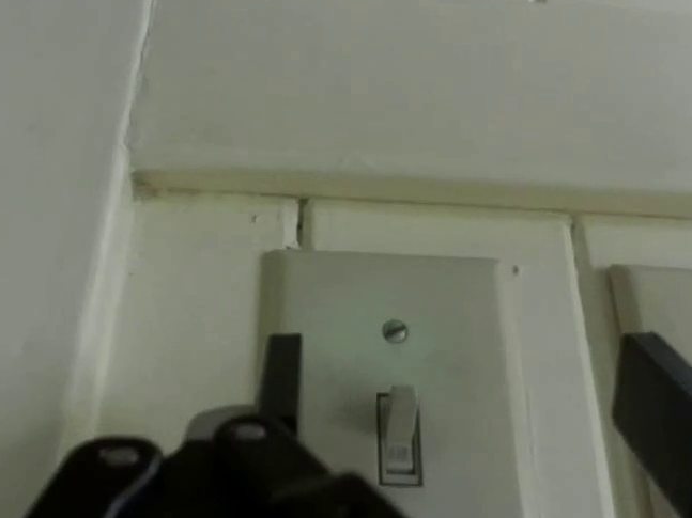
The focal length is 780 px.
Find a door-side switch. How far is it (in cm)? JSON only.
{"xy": [399, 428], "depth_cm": 19.6}
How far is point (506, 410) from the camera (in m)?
0.20
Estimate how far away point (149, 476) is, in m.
0.11
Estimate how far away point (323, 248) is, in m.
0.23
